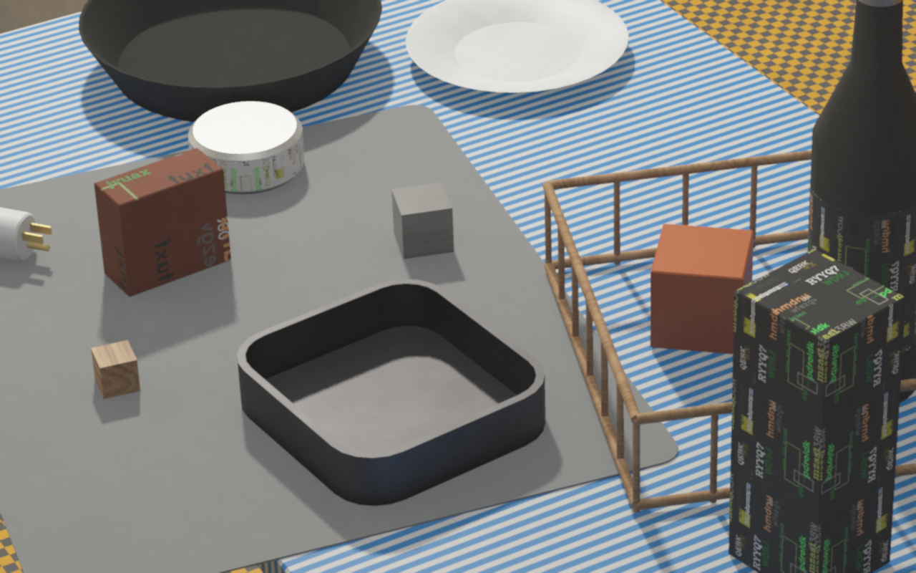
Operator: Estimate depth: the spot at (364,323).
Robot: approximately 2.00 metres
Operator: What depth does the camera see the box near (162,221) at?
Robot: approximately 2.05 metres
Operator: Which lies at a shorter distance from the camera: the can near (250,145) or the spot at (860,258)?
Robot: the spot at (860,258)
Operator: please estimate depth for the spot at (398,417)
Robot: approximately 1.93 metres
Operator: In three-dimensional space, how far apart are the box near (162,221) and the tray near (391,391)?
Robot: approximately 0.22 metres
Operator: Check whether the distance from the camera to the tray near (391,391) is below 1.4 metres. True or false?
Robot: false
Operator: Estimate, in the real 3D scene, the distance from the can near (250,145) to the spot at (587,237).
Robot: approximately 0.26 metres
